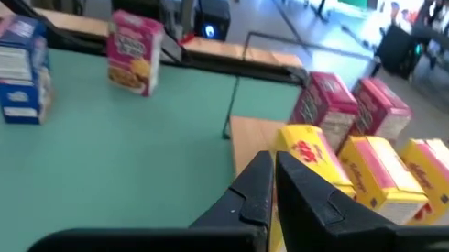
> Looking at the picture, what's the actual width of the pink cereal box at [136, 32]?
0.082 metres.
